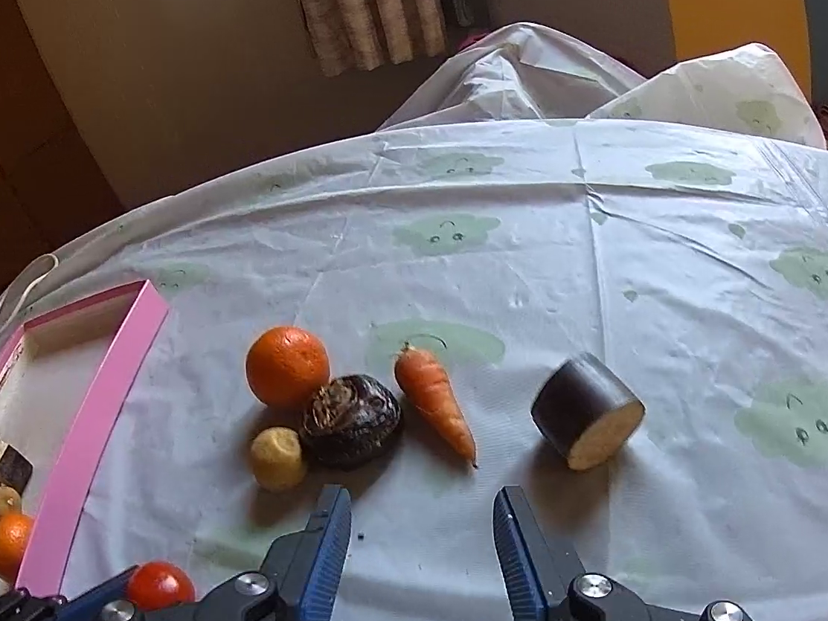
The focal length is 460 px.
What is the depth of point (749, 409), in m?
0.16
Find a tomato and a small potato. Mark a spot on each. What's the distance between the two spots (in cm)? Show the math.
Tomato: pixel (156, 584), depth ~ 14.3 cm
Small potato: pixel (276, 460), depth ~ 17.0 cm
Offset across the image ~ 6.7 cm
Depth offset = 17.0 - 14.3 = 2.7 cm
Distance = sqrt(offset across the image**2 + depth offset**2) = sqrt(6.7**2 + 2.7**2) = 7.2 cm
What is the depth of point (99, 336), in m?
0.30
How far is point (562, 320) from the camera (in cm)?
21.0
